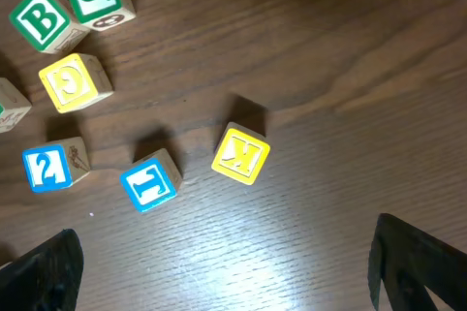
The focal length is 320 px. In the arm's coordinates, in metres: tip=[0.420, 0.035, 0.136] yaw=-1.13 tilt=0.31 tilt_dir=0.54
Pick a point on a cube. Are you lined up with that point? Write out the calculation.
Cube: at (242, 152)
Going straight down, the gripper lands at: (225, 168)
Offset right in the picture ≈ 0.010 m
Offset up in the picture ≈ 0.011 m
Picture right, in the arm's axes = (cos(yaw), sin(yaw)) = (cos(-1.13), sin(-1.13)) = (0.427, -0.904)
Picture up, in the arm's axes = (-sin(yaw), cos(yaw)) = (0.904, 0.427)
Move = offset right × picture right + offset up × picture up = 0.010 × (0.427, -0.904) + 0.011 × (0.904, 0.427) = (0.014, -0.004) m
Goal = tip + move = (0.420, 0.035) + (0.014, -0.004) = (0.434, 0.031) m
Distance to move = √(0.014² + (-0.004)²) = 0.015 m
Lined up (within 0.02 m)? 0.015 < 0.02, so yes
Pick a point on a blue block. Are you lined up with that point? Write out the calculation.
Blue block: at (46, 165)
Going straight down, the gripper lands at: (225, 168)
Offset right in the picture ≈ -0.121 m
Offset up in the picture ≈ 0.001 m
Picture right, in the arm's axes = (cos(yaw), sin(yaw)) = (cos(-1.13), sin(-1.13)) = (0.427, -0.904)
Picture up, in the arm's axes = (-sin(yaw), cos(yaw)) = (0.904, 0.427)
Move = offset right × picture right + offset up × picture up = -0.121 × (0.427, -0.904) + 0.001 × (0.904, 0.427) = (-0.051, 0.110) m
Goal = tip + move = (0.420, 0.035) + (-0.051, 0.110) = (0.369, 0.145) m
Distance to move = √((-0.051)² + 0.110²) = 0.121 m
Lined up (within 0.02 m)? 0.121 ≥ 0.02, so no
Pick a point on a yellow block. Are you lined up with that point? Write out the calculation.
Yellow block: at (72, 78)
Going straight down, the gripper lands at: (225, 168)
Offset right in the picture ≈ -0.098 m
Offset up in the picture ≈ 0.059 m
Picture right, in the arm's axes = (cos(yaw), sin(yaw)) = (cos(-1.13), sin(-1.13)) = (0.427, -0.904)
Picture up, in the arm's axes = (-sin(yaw), cos(yaw)) = (0.904, 0.427)
Move = offset right × picture right + offset up × picture up = -0.098 × (0.427, -0.904) + 0.059 × (0.904, 0.427) = (0.011, 0.114) m
Goal = tip + move = (0.420, 0.035) + (0.011, 0.114) = (0.431, 0.149) m
Distance to move = √(0.011² + 0.114²) = 0.115 m
Lined up (within 0.02 m)? 0.115 ≥ 0.02, so no
